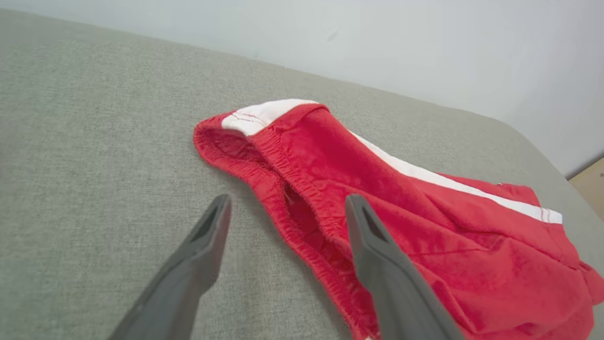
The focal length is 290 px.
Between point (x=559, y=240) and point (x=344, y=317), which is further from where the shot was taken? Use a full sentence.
In terms of distance to the camera, between point (x=344, y=317) and point (x=559, y=240) the larger belongs to point (x=559, y=240).
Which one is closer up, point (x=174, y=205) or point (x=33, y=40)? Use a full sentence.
Looking at point (x=174, y=205) and point (x=33, y=40), the camera sits closer to point (x=174, y=205).
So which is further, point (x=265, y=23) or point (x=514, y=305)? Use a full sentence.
Of point (x=265, y=23) and point (x=514, y=305), the camera is farther from point (x=265, y=23).
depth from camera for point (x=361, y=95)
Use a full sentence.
Measured from the camera, point (x=361, y=95) is 36.2 centimetres away.
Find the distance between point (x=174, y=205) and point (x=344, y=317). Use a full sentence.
The distance of point (x=174, y=205) from point (x=344, y=317) is about 10.9 centimetres.
